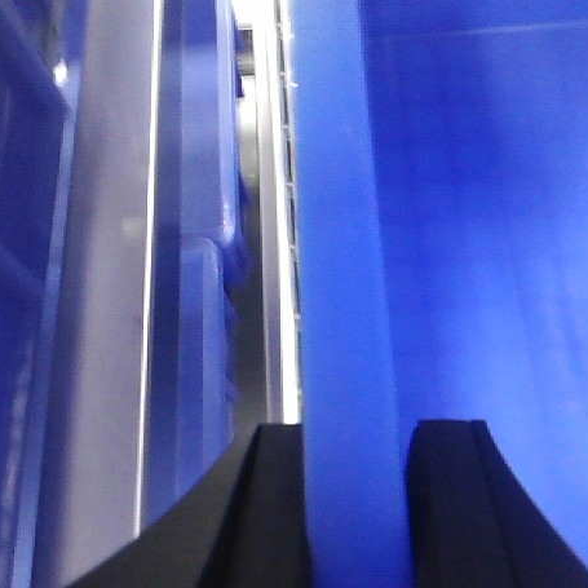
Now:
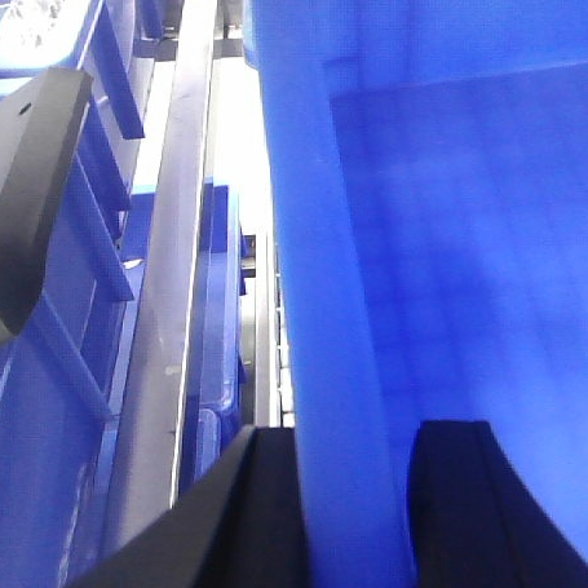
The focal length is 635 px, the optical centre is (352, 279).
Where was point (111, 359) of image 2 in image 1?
[41, 208]
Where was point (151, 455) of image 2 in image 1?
[110, 356]
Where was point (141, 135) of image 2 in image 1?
out of view
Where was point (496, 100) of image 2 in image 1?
out of view
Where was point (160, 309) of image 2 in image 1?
[107, 128]
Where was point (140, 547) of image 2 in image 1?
on the gripper
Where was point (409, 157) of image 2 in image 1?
out of view
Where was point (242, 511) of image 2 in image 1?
on the gripper
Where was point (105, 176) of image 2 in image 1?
out of view
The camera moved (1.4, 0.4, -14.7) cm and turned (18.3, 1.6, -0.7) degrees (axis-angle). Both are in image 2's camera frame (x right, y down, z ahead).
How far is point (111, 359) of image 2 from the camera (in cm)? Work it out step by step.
Match in image 1: (41, 208)
Lens distortion: small
With the camera's turn undone = (41, 208) rotated by (-18.3, -1.6, 0.7) degrees = (13, 409)
Parallax in x = 13 − 111 = -98 px
Pixels from centre = 13 − 352 = -339 px
Depth = (focal length × move right − pixels from centre × move ahead) ÷ parallax = (635 × 1.4 − (-339) × (-14.7)) ÷ (-98) = (889 − 4983.3) ÷ (-98) = -4094.3 ÷ (-98) = 41.8 cm
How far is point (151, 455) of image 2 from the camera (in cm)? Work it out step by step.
Match in image 1: (110, 356)
Lens distortion: small
With the camera's turn undone = (110, 356) rotated by (-18.3, -1.6, 0.7) degrees = (62, 577)
Parallax in y = 577 − 455 = 122 px
Pixels from centre = 577 − 279 = 298 px
Depth = (focal length × move down − pixels from centre × move ahead) ÷ parallax = (635 × 0.4 − 298 × (-14.7)) ÷ 122 = (254 − (-4380.6)) ÷ 122 = 4634.6 ÷ 122 = 38.0 cm
